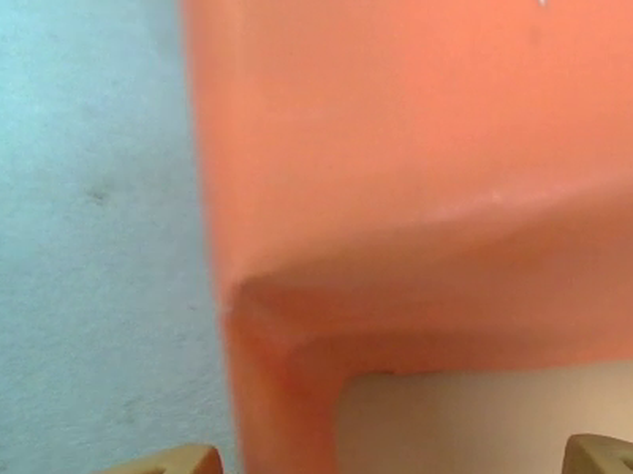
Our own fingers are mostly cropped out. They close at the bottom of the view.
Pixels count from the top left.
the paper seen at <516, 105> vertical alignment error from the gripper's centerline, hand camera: 55 mm up.
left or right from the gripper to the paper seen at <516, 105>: Right.
